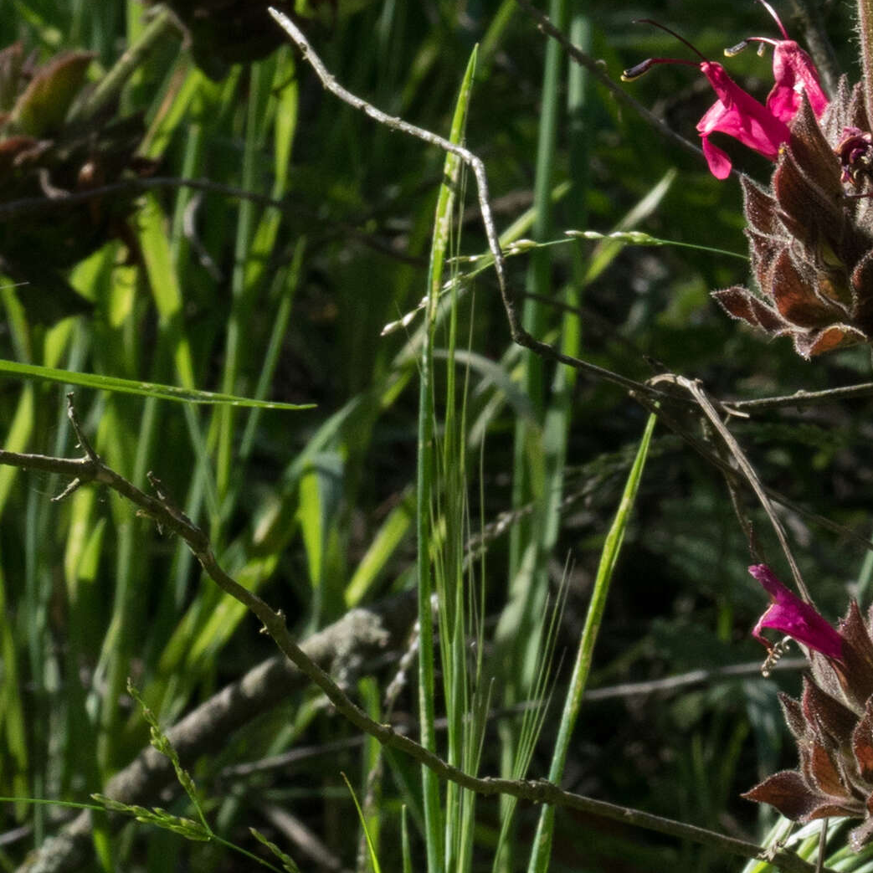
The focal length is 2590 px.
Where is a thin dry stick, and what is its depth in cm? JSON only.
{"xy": [482, 200], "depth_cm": 35.7}
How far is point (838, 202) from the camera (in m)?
0.34
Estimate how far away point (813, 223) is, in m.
0.33
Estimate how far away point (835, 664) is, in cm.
33.5
